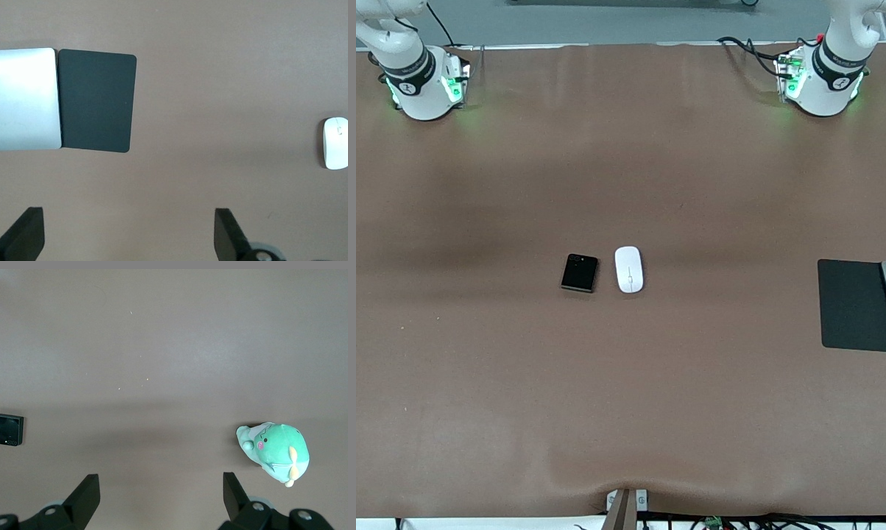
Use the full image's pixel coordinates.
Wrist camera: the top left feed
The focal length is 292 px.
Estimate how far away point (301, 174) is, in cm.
63.2
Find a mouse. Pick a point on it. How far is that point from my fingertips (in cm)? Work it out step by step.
Where the fingertips would meet: pixel (129, 223), depth ≈ 16.4 cm
Mouse: pixel (338, 143), depth ≈ 59.5 cm
Forward = object depth - fingertip depth = 59.5 - 16.4 = 43.1 cm
Right of the fingertips ≈ 40.6 cm
Down from the fingertips ≈ 0.0 cm
Total distance = sqrt(forward^2 + right^2 + down^2) = sqrt(43.1^2 + 40.6^2 + 0.0^2) = 59.2 cm
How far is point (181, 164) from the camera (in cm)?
63.2
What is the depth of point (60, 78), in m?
0.610
